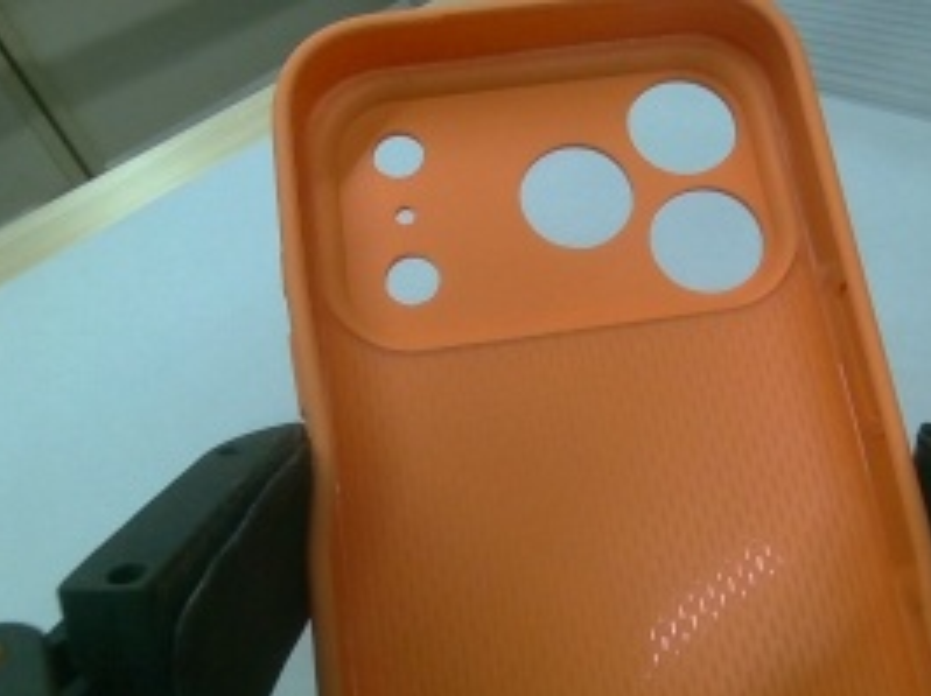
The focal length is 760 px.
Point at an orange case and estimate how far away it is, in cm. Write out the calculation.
Position in the image: (635, 655)
Edges: (317, 453), (892, 407)
Size in pixels = sqrt((892 - 317)**2 + (453 - 407)**2) = 577 px
Actual size ~ 6.7 cm
Depth = focal length * actual size / size in pixels = 760 * 6.7 / 577 = 8.8 cm
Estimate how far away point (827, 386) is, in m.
0.09
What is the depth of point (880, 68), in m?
0.32
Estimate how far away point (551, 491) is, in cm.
9.2
